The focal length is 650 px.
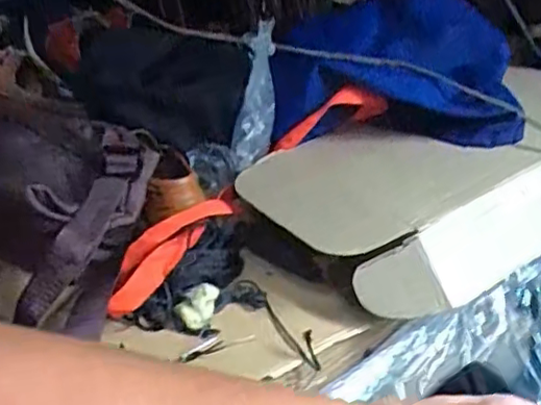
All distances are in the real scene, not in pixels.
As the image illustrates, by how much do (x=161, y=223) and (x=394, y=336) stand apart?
227 mm

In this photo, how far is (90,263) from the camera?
58.2cm

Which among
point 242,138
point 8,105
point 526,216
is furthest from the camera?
point 8,105

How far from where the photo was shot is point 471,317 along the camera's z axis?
1.954ft

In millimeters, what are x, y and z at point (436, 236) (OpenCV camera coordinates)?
(134, 28, 521)

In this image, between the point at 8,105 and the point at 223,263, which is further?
the point at 8,105

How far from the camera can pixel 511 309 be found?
624 millimetres

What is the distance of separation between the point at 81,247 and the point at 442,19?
1.512 feet

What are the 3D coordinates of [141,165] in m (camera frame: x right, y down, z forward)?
(-0.120, -0.035, 0.607)

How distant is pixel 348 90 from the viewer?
65.0 centimetres

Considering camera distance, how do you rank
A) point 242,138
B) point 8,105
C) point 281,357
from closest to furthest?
1. point 281,357
2. point 242,138
3. point 8,105

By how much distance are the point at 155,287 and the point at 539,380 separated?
38.5 cm

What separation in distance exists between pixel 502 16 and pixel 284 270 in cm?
41.5

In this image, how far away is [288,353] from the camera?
0.508 metres

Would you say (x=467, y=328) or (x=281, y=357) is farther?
(x=467, y=328)

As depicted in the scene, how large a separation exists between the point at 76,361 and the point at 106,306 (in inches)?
8.31

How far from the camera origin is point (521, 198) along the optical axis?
563mm

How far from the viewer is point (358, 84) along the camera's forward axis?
2.132ft

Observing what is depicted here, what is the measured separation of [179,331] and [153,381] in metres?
0.247

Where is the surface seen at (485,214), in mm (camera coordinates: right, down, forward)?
(181, 11, 544)

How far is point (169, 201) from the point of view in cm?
60.5

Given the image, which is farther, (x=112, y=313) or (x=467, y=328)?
(x=467, y=328)

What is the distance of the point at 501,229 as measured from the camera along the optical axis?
551 millimetres
